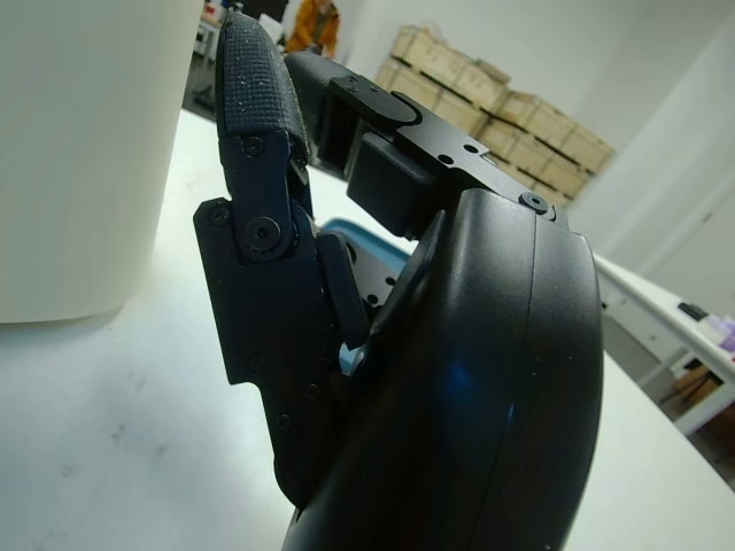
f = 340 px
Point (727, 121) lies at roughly 258 cm from the camera.
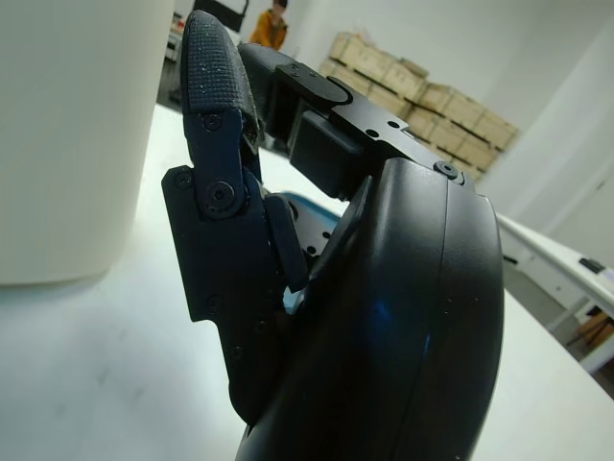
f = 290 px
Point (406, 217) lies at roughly 7 cm from the camera.
